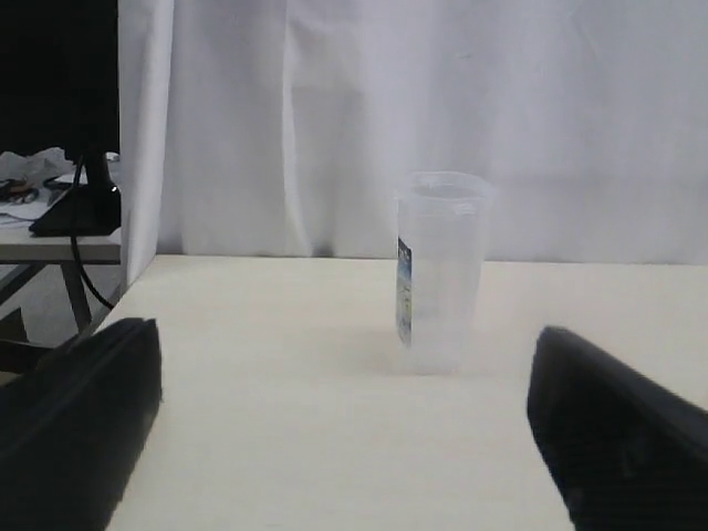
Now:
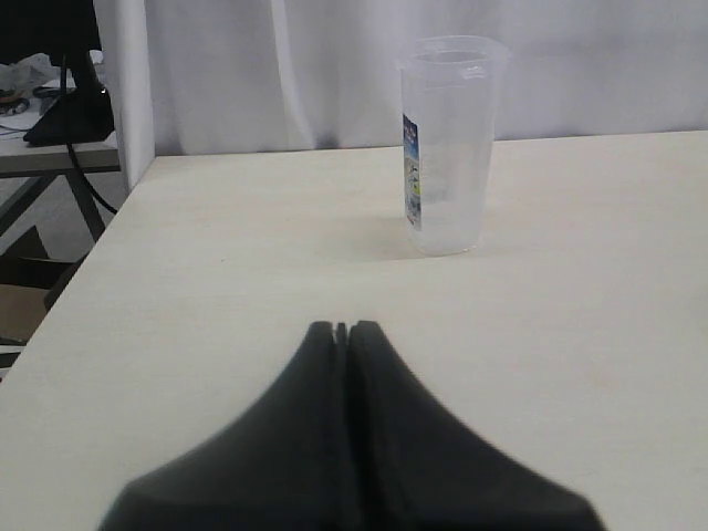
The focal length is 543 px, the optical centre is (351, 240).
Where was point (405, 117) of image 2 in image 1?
[400, 241]
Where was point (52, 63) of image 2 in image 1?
[66, 157]
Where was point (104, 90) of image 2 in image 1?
[115, 188]
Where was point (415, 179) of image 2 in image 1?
[407, 299]
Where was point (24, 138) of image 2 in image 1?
[30, 228]
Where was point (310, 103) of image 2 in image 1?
[310, 214]
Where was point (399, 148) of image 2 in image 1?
[393, 263]
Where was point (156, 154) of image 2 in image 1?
[157, 252]
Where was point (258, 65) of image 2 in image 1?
[264, 178]
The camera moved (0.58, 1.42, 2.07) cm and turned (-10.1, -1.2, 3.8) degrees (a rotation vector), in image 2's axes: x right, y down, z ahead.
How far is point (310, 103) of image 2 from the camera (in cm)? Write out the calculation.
Same point in image 1: (310, 214)
Lens distortion: small
Corrected for the turn = (310, 214) rotated by (10.1, 1.2, -3.8) degrees = (316, 119)
Shift in y = 119 - 103 = 16 px
Pixels from centre = 119 - 240 = -121 px
Depth = (focal length * move down - pixels from centre * move ahead) / shift = (543 * 1.42 - (-121) * 2.07) / 16 = (771.06 - (-250.47)) / 16 = 1021.53 / 16 = 63.8 cm
